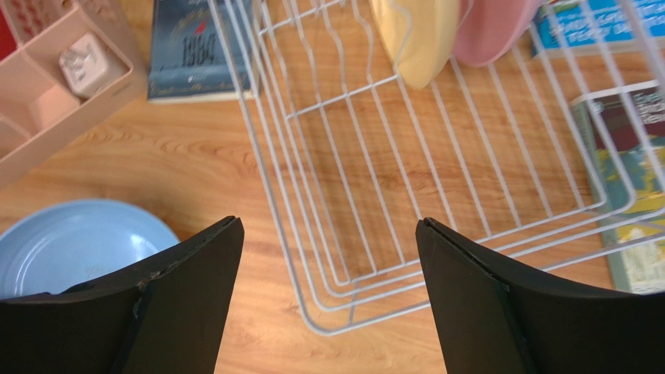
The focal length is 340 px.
What's the camera depth reading for the point at (x=252, y=37)?
Answer: roughly 15.5 in
What's the camera depth reading for the point at (x=248, y=39)?
Answer: roughly 15.5 in
What's the camera depth reading for the point at (x=539, y=135)?
Answer: roughly 13.9 in
What's the camera depth reading for the point at (x=64, y=40)?
Answer: roughly 15.2 in
What's the camera depth reading for the point at (x=612, y=264)?
Answer: roughly 12.6 in
What's the camera depth reading for the point at (x=186, y=321)?
Answer: roughly 3.7 in
please estimate depth for the point at (x=399, y=101)
Answer: roughly 15.0 in
